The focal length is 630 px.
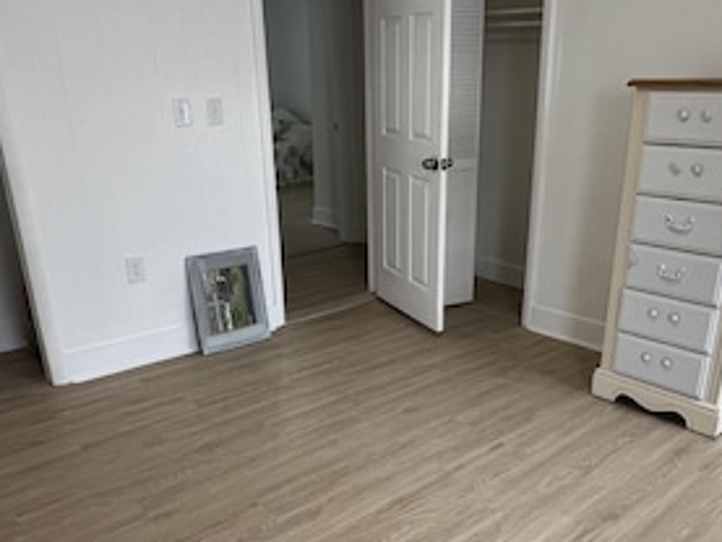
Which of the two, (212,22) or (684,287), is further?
(212,22)

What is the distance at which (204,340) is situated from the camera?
10.5ft

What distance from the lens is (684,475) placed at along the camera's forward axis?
82.9 inches

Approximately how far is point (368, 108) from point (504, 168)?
0.95 m

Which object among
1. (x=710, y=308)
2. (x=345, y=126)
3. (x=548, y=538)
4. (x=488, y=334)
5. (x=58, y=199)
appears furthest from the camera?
(x=345, y=126)

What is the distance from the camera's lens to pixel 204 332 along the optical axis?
3.21 meters

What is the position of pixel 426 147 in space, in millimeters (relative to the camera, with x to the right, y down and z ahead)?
(341, -601, 3257)

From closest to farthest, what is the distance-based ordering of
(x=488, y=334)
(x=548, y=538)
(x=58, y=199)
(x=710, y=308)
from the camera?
1. (x=548, y=538)
2. (x=710, y=308)
3. (x=58, y=199)
4. (x=488, y=334)

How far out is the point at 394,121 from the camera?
3537 millimetres

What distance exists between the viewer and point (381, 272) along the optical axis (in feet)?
12.9

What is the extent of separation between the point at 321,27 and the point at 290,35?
2.91 meters

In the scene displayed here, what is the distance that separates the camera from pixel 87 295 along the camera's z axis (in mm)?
2919

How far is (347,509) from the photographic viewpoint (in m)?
1.99

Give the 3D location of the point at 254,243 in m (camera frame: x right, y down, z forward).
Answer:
(-0.55, -0.12, 3.37)

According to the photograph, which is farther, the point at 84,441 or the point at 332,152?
the point at 332,152

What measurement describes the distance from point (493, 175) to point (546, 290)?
1.07m

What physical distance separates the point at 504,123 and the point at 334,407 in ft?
7.45

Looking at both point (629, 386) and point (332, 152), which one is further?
point (332, 152)

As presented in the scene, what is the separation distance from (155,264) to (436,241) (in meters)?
1.39

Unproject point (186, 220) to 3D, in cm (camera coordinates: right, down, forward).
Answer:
(-83, -22, 314)

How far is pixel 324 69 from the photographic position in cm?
526

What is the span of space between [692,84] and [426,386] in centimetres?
156

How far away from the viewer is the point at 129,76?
288cm
